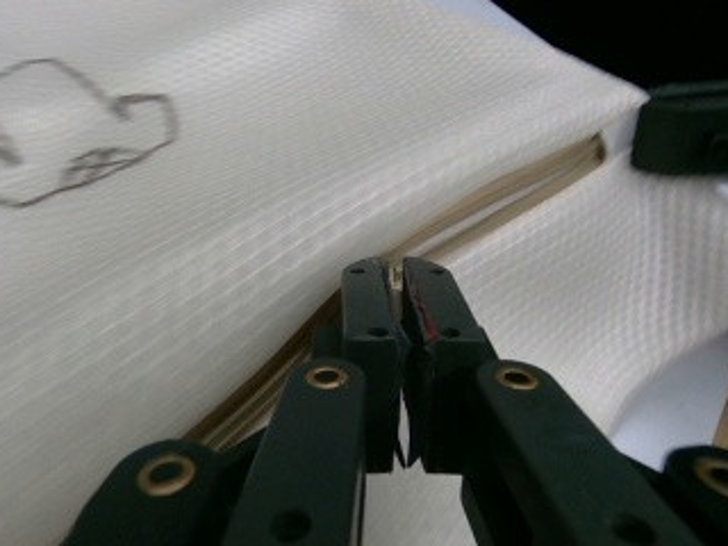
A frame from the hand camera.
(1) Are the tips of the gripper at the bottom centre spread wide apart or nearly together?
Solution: The tips of the gripper are nearly together.
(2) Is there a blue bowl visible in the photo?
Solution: No, there is no blue bowl visible in the photo.
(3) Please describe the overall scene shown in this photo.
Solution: The photo shows a close view of a white textured fabric item with a dark outline drawing on its left side and a tan strip running diagonally across it. A dark gripper with brass-coloured ringed holes reaches in from the bottom towards the strip. Another dark object is partly visible at the right edge.
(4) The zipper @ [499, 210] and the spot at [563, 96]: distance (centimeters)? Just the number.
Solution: 5.1
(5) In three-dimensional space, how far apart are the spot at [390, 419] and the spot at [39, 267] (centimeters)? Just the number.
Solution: 12.2
